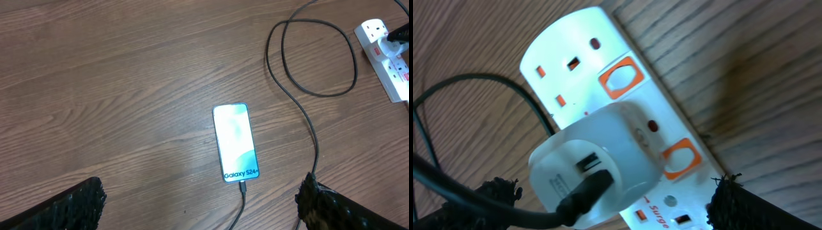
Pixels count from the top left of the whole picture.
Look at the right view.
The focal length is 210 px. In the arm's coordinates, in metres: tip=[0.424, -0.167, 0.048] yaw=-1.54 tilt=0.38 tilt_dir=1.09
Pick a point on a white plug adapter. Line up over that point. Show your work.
White plug adapter: at (605, 156)
Spot straight below the gripper: (615, 190)
Error right in the picture ≈ -0.002 m
Error up in the picture ≈ 0.019 m
Picture right, in the arm's axes = (cos(yaw), sin(yaw)) = (cos(-1.54), sin(-1.54)) = (0.031, -1.000)
Picture up, in the arm's axes = (-sin(yaw), cos(yaw)) = (1.000, 0.031)
Move = error right × picture right + error up × picture up = -0.002 × (0.031, -1.000) + 0.019 × (1.000, 0.031) = (0.019, 0.003) m
Target = tip + move = (0.424, -0.167) + (0.019, 0.003) = (0.443, -0.164) m
Length of the move = √(0.019² + 0.003²) = 0.019 m
Lined up already (within 0.02 m)? 0.019 < 0.02, so yes
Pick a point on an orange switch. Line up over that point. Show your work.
Orange switch: at (620, 80)
Spot straight below the gripper: (615, 190)
Error right in the picture ≈ -0.008 m (measured in the arm's xy plane; from this camera angle, the point appears right of the landing spot)
Error up in the picture ≈ 0.047 m
Picture right, in the arm's axes = (cos(yaw), sin(yaw)) = (cos(-1.54), sin(-1.54)) = (0.031, -1.000)
Picture up, in the arm's axes = (-sin(yaw), cos(yaw)) = (1.000, 0.031)
Move = error right × picture right + error up × picture up = -0.008 × (0.031, -1.000) + 0.047 × (1.000, 0.031) = (0.047, 0.009) m
Target = tip + move = (0.424, -0.167) + (0.047, 0.009) = (0.471, -0.158) m
Length of the move = √(0.047² + 0.009²) = 0.048 m
Lined up already (within 0.02 m)? 0.048 ≥ 0.02, so no
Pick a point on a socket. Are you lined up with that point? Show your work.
Socket: at (572, 44)
Spot straight below the gripper: (615, 190)
Error right in the picture ≈ -0.037 m
Error up in the picture ≈ 0.066 m
Picture right, in the arm's axes = (cos(yaw), sin(yaw)) = (cos(-1.54), sin(-1.54)) = (0.031, -1.000)
Picture up, in the arm's axes = (-sin(yaw), cos(yaw)) = (1.000, 0.031)
Move = error right × picture right + error up × picture up = -0.037 × (0.031, -1.000) + 0.066 × (1.000, 0.031) = (0.065, 0.039) m
Target = tip + move = (0.424, -0.167) + (0.065, 0.039) = (0.489, -0.128) m
Length of the move = √(0.065² + 0.039²) = 0.076 m
Lined up (within 0.02 m)? 0.076 ≥ 0.02, so no
